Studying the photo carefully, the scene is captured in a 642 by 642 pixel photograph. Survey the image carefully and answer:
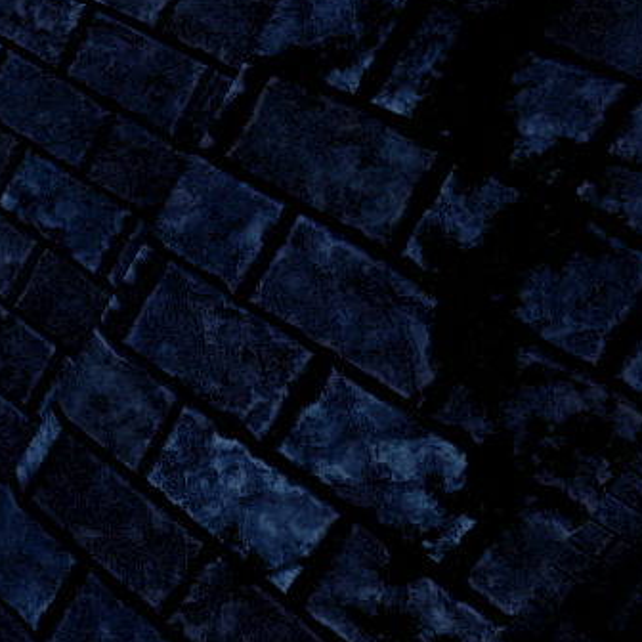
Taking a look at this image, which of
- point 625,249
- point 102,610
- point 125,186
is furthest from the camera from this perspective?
point 125,186

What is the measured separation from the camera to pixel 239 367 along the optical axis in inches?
40.5

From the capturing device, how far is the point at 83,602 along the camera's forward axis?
1.08 meters

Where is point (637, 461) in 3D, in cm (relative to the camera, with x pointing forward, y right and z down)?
(405, 180, 81)

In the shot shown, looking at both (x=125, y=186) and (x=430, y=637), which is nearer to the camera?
(x=430, y=637)

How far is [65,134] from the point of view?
4.58 ft

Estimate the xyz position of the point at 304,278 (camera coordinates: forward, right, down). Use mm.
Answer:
(1011, -33, -71)

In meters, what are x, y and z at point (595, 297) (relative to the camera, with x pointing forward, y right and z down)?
(0.95, 0.37, -0.04)

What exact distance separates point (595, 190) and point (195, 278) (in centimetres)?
62

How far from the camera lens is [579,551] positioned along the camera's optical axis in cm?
410

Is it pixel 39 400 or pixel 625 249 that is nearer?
pixel 625 249

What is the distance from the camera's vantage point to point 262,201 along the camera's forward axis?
3.35ft

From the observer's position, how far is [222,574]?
1035 mm

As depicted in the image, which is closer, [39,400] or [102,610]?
[102,610]

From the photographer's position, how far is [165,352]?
1.05 metres

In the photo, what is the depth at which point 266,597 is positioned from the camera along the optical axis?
102cm

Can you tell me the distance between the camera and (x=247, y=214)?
1025 millimetres

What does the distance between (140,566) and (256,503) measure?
0.25 m

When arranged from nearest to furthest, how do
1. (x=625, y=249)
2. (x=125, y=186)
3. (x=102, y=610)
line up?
(x=625, y=249) → (x=102, y=610) → (x=125, y=186)

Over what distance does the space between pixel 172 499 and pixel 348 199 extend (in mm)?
591

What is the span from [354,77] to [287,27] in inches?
5.9

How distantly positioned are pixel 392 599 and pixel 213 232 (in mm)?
648

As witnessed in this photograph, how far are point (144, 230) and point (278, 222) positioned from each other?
1.60 ft
